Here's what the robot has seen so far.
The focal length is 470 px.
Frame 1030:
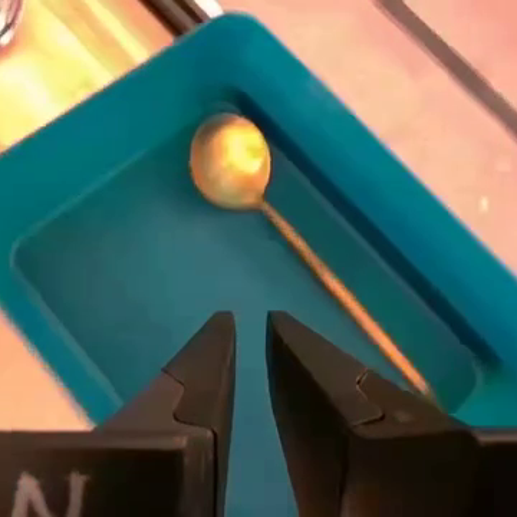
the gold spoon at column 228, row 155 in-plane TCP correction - 0.3 centimeters to the left, 1.5 centimeters up
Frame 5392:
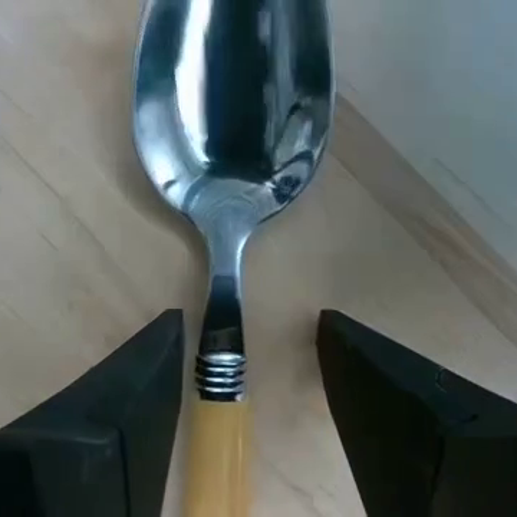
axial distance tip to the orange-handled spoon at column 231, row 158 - 0.5 centimeters
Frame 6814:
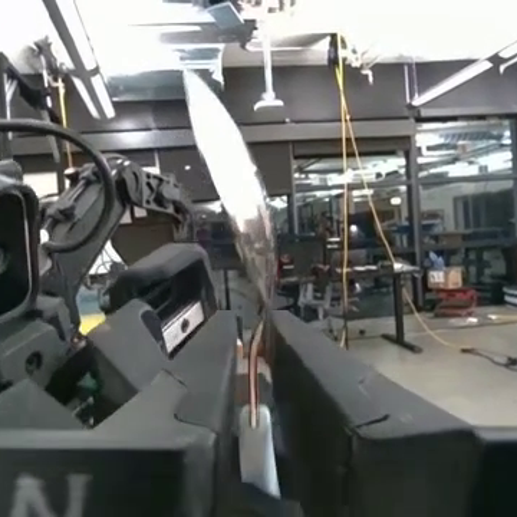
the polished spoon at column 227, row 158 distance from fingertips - 4.1 centimeters
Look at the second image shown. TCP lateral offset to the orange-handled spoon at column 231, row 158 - 0.7 centimeters to the left
